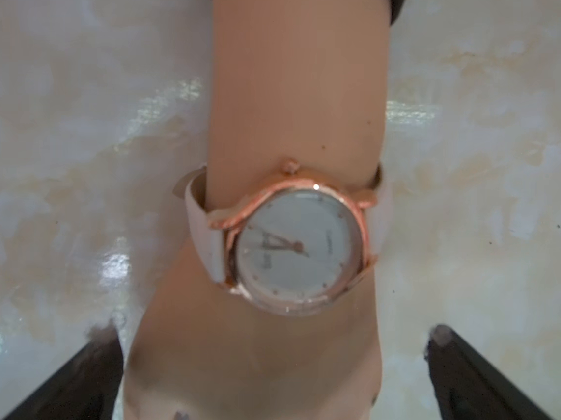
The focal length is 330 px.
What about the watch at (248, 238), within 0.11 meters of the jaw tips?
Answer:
Yes
